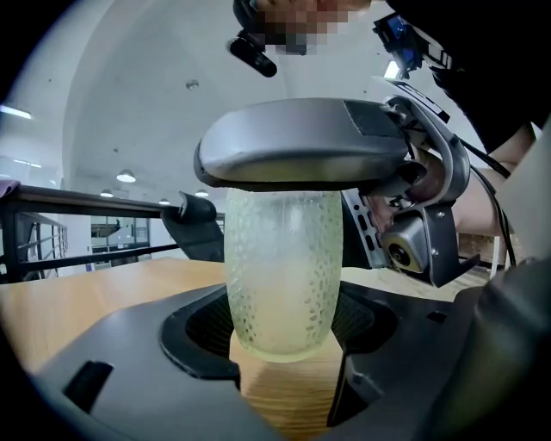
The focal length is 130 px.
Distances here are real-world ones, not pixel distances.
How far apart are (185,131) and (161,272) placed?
3.766 meters

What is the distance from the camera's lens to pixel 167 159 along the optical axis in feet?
10.498

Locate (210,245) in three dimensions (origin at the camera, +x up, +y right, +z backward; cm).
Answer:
(-15.8, -39.0, -69.2)

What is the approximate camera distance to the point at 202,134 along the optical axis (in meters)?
2.807

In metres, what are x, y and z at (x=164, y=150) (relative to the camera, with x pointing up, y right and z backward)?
(1.973, -3.291, -2.772)

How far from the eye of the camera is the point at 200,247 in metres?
0.596

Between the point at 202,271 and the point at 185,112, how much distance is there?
345.1 centimetres

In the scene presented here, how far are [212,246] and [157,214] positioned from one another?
1.151 ft

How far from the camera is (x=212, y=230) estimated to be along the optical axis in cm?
81.0

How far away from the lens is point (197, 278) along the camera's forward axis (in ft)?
0.969

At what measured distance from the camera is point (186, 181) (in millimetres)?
4613

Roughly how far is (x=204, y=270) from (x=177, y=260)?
219mm

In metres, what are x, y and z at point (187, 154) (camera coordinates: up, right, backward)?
(2.001, -2.837, -3.335)

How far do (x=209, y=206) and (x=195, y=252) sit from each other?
371 millimetres

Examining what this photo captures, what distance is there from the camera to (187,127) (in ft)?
7.918

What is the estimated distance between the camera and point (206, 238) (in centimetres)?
69.9

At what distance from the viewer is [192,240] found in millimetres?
570
